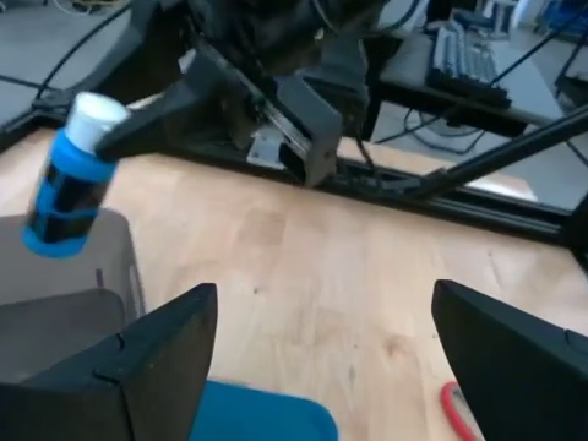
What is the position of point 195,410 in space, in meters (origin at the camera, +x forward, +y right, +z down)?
(0.089, -0.022, 0.043)

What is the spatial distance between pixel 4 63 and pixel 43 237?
3189 millimetres

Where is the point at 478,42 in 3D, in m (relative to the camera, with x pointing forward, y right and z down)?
(0.999, 0.460, -0.446)

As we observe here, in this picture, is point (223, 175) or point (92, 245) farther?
point (223, 175)

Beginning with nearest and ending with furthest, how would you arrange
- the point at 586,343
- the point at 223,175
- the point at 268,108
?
the point at 586,343
the point at 268,108
the point at 223,175

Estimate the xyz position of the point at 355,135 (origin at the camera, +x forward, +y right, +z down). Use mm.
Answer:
(503, 77, -107)

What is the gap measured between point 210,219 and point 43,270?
0.568 ft

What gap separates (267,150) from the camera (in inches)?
20.90

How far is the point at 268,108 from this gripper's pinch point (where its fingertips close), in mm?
116

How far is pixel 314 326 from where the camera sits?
351 millimetres

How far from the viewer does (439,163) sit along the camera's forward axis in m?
0.651

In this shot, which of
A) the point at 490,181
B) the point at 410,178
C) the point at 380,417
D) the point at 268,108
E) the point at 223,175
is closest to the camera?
the point at 268,108

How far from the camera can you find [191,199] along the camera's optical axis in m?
0.459

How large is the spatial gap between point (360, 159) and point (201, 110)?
0.400 meters

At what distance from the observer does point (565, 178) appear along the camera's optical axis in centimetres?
276.5

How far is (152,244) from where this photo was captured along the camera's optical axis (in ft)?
1.283

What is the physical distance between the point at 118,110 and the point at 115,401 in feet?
0.591

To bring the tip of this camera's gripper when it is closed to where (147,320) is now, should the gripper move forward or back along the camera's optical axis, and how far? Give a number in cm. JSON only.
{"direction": "back", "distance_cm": 2.9}

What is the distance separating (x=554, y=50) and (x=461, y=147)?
2.857 m

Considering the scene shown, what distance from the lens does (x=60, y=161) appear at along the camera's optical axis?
0.198m

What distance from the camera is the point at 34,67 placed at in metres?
2.639

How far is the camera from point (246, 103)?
0.198 m

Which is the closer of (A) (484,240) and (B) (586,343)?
(B) (586,343)

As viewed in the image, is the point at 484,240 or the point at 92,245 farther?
the point at 484,240

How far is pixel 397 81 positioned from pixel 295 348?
0.600 metres

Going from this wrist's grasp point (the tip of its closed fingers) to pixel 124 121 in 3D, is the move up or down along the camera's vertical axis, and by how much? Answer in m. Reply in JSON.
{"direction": "up", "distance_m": 0.069}

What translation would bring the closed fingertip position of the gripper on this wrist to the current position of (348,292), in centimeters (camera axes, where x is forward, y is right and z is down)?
(28.3, 4.6, 5.0)
